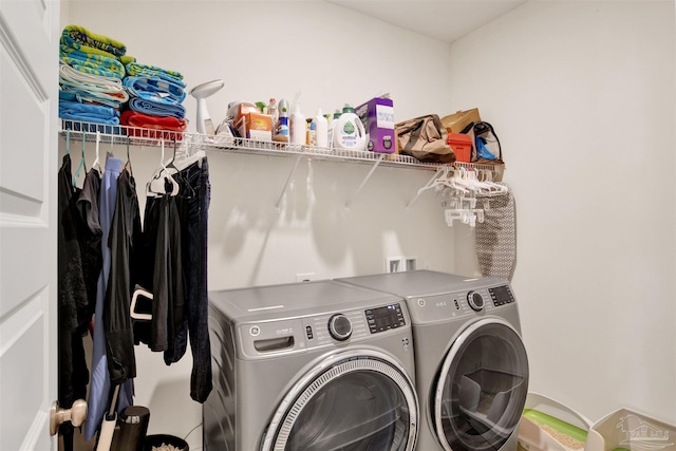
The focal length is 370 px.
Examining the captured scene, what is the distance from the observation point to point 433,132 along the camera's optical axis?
209 centimetres

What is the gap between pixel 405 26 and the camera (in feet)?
8.29

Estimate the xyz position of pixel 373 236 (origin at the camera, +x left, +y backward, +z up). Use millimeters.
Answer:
(-227, -2373, -68)

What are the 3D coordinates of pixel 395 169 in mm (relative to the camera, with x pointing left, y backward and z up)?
(-382, -2453, 371)

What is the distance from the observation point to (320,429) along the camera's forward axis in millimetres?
1275

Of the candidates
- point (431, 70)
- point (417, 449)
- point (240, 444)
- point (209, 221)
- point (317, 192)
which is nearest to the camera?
point (240, 444)

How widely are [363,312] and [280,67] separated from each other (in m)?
1.44

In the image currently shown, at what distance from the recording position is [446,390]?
1.46 m

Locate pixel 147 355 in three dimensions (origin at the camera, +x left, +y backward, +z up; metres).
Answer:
(0.86, -1.67, -0.59)

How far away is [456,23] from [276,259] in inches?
78.2

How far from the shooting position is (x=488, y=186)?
2234mm

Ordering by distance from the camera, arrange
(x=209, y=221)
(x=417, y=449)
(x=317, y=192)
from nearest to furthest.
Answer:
(x=417, y=449)
(x=209, y=221)
(x=317, y=192)

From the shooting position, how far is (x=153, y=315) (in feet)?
3.94

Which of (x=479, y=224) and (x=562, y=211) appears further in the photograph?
(x=479, y=224)

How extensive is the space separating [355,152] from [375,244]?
0.71 m

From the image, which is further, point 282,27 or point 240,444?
point 282,27

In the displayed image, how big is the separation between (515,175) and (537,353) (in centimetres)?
110

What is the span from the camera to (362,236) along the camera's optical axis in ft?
7.65

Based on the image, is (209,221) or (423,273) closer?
(209,221)

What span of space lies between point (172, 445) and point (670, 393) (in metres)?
2.21

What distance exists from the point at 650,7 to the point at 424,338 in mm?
1893

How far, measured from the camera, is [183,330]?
129 cm

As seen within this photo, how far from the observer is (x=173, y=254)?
1269 millimetres
